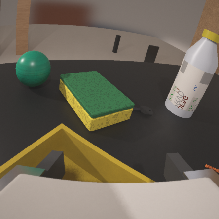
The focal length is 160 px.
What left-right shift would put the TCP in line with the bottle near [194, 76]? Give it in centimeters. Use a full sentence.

The off-center distance of the bottle near [194, 76] from the gripper centerline is 12.0 centimeters to the right.

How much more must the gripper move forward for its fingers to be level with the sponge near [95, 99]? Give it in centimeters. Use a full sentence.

Depth-wise, along the approach, the sponge near [95, 99] lies in front of the fingers by 9.5 centimeters.

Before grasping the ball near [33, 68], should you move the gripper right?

no

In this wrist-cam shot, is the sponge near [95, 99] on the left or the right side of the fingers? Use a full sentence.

The sponge near [95, 99] is positioned to the gripper's left.

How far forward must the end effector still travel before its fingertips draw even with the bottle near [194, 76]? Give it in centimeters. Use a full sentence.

The approach-axis offset between the TCP and the bottle near [194, 76] is 12.8 centimeters.

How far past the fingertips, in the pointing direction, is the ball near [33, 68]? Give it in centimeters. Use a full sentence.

The fingertips would draw even with the ball near [33, 68] after a forward move of 10.3 centimeters.

